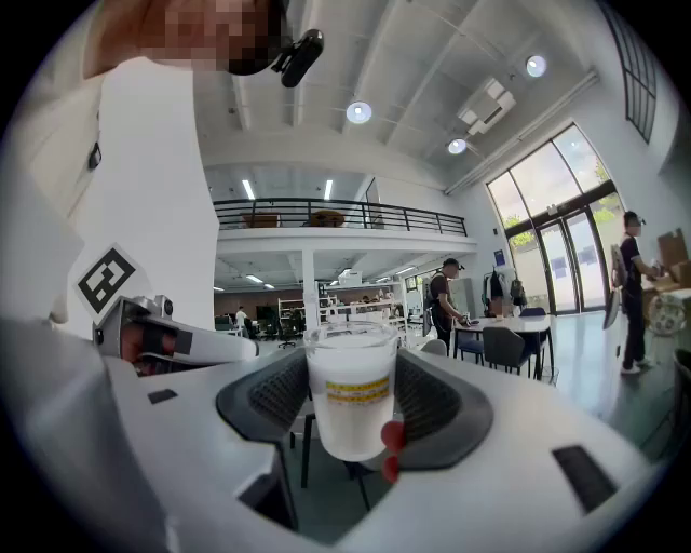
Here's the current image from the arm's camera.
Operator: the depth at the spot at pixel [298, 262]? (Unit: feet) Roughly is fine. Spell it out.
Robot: fifteen feet
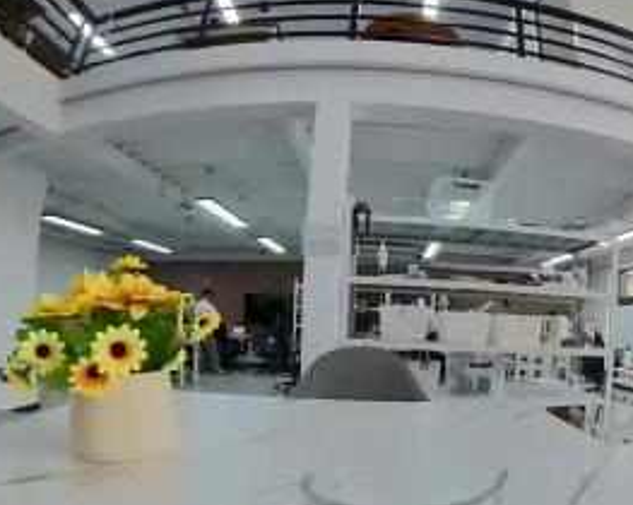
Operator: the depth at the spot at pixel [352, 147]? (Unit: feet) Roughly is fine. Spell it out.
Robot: thirteen feet
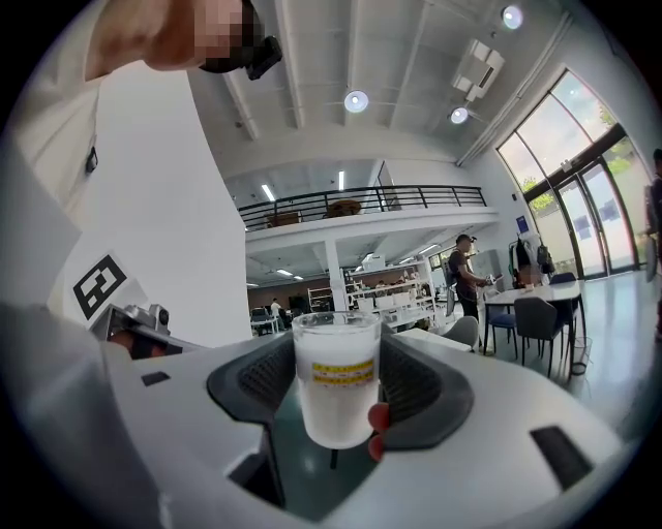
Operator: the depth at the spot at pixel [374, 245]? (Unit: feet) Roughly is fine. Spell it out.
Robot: seventeen feet
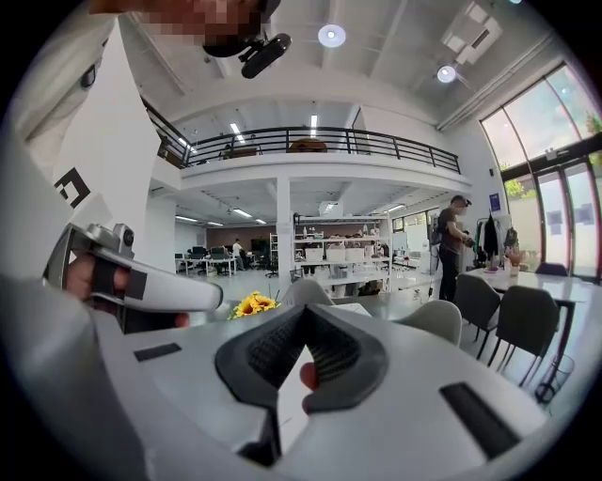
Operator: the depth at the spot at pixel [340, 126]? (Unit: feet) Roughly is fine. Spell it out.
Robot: sixteen feet
